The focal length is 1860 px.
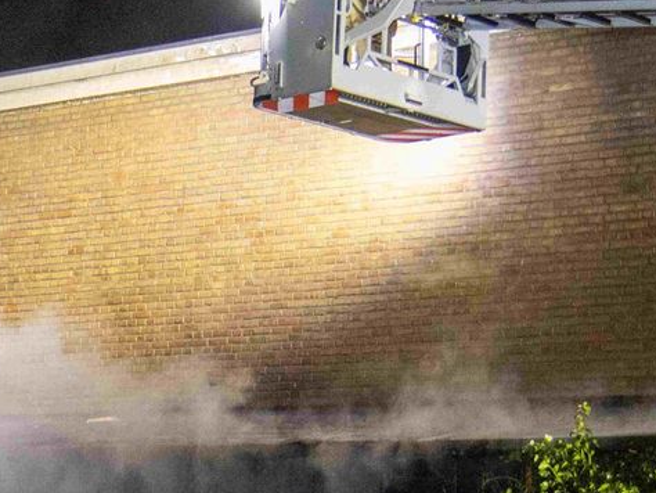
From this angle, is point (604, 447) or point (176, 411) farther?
point (176, 411)

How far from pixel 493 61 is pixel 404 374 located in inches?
111

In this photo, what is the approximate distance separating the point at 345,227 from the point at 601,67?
9.75ft

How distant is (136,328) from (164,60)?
264 cm

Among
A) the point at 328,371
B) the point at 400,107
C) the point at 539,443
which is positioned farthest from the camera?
the point at 328,371

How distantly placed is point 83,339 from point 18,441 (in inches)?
139

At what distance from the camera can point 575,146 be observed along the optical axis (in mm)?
15318

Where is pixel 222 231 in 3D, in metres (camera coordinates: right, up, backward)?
(-1.01, 0.14, -17.85)

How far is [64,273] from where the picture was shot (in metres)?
19.1

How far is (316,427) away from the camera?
1667 cm

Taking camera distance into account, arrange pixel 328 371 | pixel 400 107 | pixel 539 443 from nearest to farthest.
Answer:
1. pixel 539 443
2. pixel 400 107
3. pixel 328 371

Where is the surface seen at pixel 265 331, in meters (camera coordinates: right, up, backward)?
(-0.58, -0.79, -17.34)

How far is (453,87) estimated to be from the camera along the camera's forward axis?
14371 mm

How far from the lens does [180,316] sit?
1809 centimetres

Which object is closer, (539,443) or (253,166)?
(539,443)

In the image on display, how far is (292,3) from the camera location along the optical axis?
1386 cm

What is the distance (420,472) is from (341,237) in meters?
5.74

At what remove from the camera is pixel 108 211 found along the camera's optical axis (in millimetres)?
18780

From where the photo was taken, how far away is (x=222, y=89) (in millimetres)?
17982

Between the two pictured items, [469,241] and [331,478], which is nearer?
[331,478]

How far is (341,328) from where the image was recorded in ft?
55.0

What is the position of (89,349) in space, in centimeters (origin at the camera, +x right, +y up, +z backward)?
(-239, -103, -1878)

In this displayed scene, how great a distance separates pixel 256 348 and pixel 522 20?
496 centimetres
